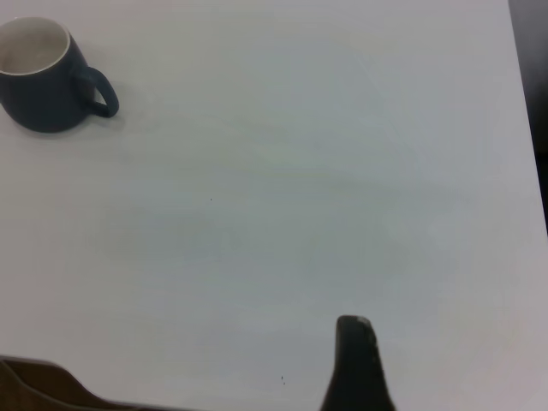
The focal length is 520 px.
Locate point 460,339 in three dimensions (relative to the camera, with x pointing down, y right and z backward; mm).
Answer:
(115, 170, -467)

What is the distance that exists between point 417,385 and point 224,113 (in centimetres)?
33.8

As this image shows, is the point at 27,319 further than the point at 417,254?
No

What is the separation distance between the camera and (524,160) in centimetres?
56.3

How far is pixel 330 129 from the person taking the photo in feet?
1.88

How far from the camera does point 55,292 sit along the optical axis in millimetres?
473

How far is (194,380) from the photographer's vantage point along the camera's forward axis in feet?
1.45

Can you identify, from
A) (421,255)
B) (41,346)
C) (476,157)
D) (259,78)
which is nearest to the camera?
(41,346)

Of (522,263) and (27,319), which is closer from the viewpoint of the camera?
(27,319)

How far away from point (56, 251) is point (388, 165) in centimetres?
34.3

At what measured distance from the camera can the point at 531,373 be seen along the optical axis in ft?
1.49

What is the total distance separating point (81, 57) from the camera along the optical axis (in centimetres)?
51.7

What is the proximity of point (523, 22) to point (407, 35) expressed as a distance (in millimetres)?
285

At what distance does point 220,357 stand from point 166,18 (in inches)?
16.55

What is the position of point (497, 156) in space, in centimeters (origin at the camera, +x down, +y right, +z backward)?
(-5.8, 24.6, -56.5)

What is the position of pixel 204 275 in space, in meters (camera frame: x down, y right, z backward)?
(0.061, -0.061, -0.486)

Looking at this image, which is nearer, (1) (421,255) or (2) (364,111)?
(1) (421,255)

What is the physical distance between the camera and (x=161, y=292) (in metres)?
0.48

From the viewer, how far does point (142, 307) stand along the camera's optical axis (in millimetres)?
469

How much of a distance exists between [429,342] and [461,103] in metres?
0.28

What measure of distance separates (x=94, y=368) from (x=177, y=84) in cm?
32.0

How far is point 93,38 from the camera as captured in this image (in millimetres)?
623

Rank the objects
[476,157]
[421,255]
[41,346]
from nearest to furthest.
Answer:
1. [41,346]
2. [421,255]
3. [476,157]
